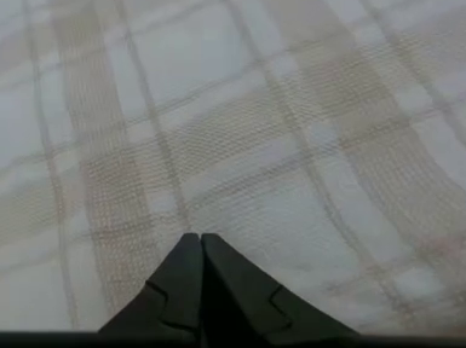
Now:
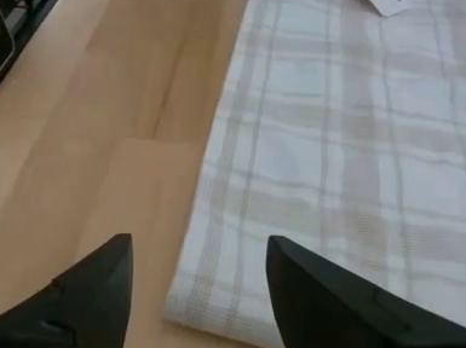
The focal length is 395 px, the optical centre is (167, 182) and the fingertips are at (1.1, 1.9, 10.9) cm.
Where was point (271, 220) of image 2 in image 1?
out of view
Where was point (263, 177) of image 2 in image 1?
out of view
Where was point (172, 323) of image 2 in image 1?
out of view
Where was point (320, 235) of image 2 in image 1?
[57, 221]
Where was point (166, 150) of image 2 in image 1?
out of view
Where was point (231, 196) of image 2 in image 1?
out of view
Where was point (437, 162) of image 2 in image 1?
[185, 14]
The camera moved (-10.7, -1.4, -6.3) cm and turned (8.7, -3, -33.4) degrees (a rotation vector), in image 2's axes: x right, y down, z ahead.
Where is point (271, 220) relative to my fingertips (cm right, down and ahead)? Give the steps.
In image 1: out of view, so can't triangulate
Estimated depth ≈ 19.1 cm
Right of the camera = (x − centre x) × depth ÷ focal length = (271 − 167) × 19.1 ÷ 395 = 5.0 cm
Down from the camera = (y − centre y) × depth ÷ focal length = (220 − 182) × 19.1 ÷ 395 = 1.8 cm
From the fingertips = (right, down, depth) − fingertips = (5.0, 1.8, 19.1) − (1.1, 1.9, 10.9) = (3.9, -0.1, 8.2) cm
Between the fingers? no
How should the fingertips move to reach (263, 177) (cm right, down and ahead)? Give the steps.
In image 1: out of view, so can't triangulate
Estimated depth ≈ 20.8 cm
Right of the camera = (x − centre x) × depth ÷ focal length = (263 − 167) × 20.8 ÷ 395 = 5.1 cm
Down from the camera = (y − centre y) × depth ÷ focal length = (177 − 182) × 20.8 ÷ 395 = -0.3 cm
From the fingertips = (right, down, depth) − fingertips = (5.1, -0.3, 20.8) − (1.1, 1.9, 10.9) = (4.0, -2.2, 9.9) cm
Between the fingers? no
